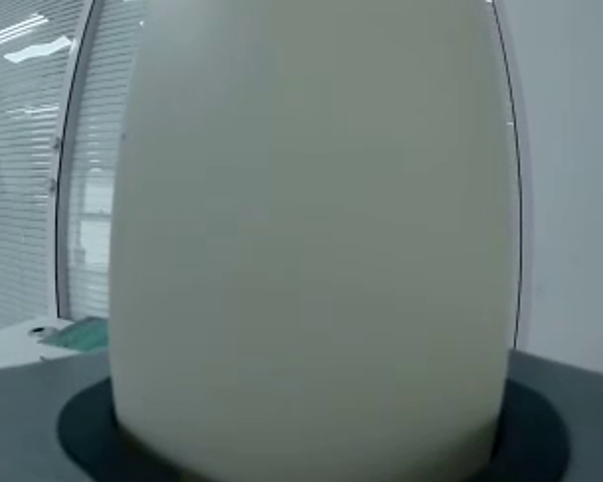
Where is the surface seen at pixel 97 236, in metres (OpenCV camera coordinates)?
(-0.485, 0.004, 0.646)

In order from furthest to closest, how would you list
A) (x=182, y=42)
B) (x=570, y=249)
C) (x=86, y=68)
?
(x=86, y=68) → (x=570, y=249) → (x=182, y=42)

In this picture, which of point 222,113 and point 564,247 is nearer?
point 222,113

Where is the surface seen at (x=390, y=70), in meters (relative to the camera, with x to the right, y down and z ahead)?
(0.020, -0.037, 0.058)

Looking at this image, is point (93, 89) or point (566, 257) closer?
point (566, 257)

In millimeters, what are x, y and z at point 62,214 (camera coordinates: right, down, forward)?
(-602, -43, 643)

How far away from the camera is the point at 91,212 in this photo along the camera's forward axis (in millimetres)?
643

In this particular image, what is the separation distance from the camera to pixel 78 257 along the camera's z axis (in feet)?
2.150

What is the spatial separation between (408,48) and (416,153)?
2.6cm

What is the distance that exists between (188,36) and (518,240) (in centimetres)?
71.3

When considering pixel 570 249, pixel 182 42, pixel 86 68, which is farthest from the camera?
pixel 86 68

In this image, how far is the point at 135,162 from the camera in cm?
6.1

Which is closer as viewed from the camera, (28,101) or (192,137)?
(192,137)

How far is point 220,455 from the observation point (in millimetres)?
66

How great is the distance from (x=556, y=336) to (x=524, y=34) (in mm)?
704

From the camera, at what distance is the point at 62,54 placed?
61.3 cm

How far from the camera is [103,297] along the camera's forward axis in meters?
0.657

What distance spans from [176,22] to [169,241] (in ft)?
0.175

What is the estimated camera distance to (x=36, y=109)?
0.631m

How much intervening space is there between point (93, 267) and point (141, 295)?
754 millimetres

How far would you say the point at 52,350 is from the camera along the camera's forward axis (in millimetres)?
455

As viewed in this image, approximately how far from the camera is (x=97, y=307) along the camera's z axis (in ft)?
2.170

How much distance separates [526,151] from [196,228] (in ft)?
2.389
